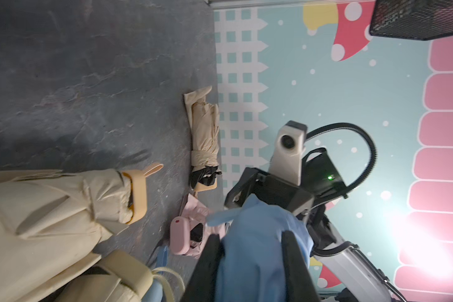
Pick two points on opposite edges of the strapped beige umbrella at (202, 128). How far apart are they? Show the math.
True span ≈ 20.0 cm
Edges: (200, 89), (206, 188)
Span in pixels = √((206 - 200)² + (188 - 89)²) = 99 px
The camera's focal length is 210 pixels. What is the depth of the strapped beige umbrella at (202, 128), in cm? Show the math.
Distance from the camera = focal length · true span / span in pixels = 210 · 20.0 / 99 = 42.4 cm
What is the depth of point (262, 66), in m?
0.663
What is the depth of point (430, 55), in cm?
58.8
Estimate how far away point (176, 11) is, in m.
0.383
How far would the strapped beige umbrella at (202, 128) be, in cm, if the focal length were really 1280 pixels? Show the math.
Distance from the camera = focal length · true span / span in pixels = 1280 · 20.0 / 99 = 258.6 cm
